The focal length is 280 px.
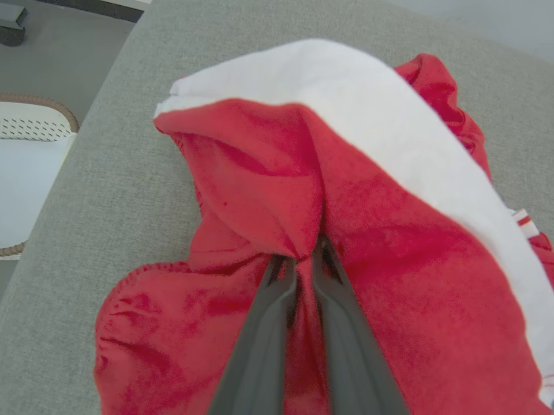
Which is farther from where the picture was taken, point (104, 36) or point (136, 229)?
point (104, 36)

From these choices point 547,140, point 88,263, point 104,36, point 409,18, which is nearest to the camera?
point 88,263

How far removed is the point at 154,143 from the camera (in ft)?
0.612

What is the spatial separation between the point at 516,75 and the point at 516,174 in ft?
0.357

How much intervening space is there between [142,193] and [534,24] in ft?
2.047

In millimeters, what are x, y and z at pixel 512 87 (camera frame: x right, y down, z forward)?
(197, -101, 217)

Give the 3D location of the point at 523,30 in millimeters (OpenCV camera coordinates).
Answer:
(412, -298, 424)

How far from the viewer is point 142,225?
17.1cm

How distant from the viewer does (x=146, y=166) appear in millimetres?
182

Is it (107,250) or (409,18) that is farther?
(409,18)

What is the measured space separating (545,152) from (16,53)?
86.3cm

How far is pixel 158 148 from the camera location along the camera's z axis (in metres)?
0.186

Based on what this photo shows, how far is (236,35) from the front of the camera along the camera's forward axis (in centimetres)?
22.6

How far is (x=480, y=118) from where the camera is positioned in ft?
0.657

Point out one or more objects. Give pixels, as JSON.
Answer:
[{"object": "broad white band", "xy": [389, 132]}]

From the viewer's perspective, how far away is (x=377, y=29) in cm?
23.4

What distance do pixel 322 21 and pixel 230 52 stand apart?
0.284ft

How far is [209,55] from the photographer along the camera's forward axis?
0.213 m
